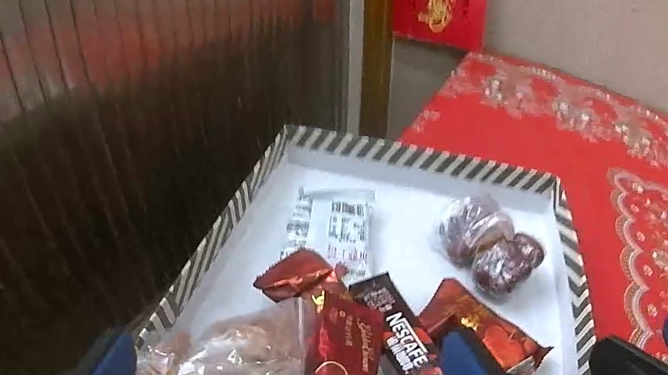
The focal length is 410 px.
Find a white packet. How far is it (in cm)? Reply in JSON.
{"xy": [332, 223], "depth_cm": 26.1}
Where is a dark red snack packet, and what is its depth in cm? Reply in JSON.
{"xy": [514, 349], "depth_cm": 17.8}
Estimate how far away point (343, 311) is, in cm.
19.3
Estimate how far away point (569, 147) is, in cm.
37.4
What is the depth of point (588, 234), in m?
0.27
